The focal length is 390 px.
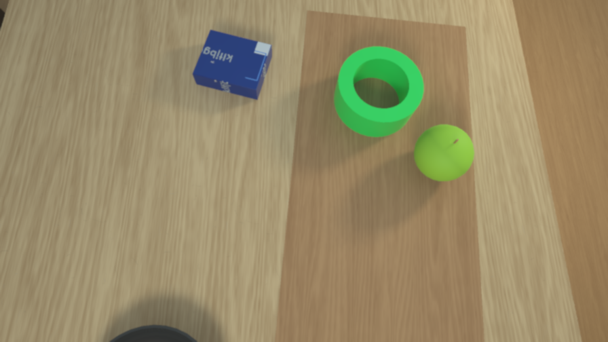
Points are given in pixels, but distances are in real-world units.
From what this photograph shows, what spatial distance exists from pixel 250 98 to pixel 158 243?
232 millimetres

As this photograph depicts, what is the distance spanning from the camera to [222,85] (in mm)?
542

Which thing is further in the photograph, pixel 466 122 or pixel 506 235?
pixel 466 122

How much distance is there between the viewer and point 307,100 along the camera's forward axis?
0.560 meters

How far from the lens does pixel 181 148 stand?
52.8cm

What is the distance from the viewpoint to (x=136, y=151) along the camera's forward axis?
0.523 metres

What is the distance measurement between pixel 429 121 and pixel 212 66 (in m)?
0.318

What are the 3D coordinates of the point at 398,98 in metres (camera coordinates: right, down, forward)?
(0.139, -0.107, 0.569)

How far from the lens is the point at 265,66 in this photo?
55.1cm

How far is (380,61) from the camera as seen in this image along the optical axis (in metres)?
0.538

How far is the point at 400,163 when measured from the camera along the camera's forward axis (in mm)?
537

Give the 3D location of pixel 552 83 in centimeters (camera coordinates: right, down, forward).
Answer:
(83.3, -29.3, 130.5)

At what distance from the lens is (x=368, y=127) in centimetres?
52.4

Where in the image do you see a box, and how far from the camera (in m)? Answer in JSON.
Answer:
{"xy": [233, 64], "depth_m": 0.540}

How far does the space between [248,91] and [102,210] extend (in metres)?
0.244

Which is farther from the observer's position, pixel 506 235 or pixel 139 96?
pixel 139 96

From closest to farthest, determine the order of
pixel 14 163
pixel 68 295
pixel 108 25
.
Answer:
pixel 68 295 < pixel 14 163 < pixel 108 25

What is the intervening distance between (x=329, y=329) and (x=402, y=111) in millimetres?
288
